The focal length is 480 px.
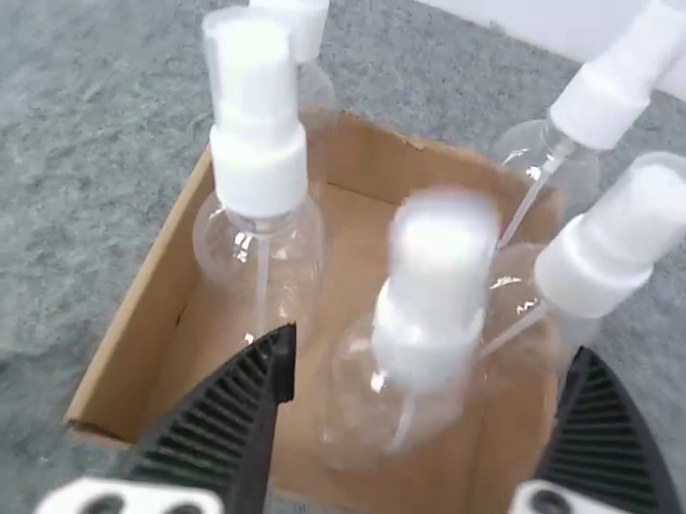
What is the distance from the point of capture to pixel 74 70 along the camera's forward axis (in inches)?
13.77

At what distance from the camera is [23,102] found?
0.328m

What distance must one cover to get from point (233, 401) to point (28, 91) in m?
0.336

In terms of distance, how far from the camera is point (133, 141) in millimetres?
327

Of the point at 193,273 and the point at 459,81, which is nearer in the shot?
the point at 193,273

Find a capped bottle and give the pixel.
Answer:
(429, 288)

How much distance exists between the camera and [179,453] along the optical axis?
3.62 inches

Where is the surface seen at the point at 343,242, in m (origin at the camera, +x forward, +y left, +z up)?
(0.312, 0.006, 0.010)

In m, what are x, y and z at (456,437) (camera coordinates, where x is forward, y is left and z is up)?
(0.261, -0.056, -0.097)

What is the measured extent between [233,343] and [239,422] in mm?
163

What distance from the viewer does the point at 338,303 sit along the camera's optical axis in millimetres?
291

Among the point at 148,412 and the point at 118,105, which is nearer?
the point at 148,412

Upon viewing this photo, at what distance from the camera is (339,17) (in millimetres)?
432

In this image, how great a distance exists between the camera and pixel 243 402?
0.107 meters

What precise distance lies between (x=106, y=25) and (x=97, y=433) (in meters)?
0.324

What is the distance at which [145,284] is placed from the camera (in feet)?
0.674

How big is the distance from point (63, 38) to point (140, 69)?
65 millimetres

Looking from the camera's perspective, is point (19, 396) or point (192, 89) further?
point (192, 89)
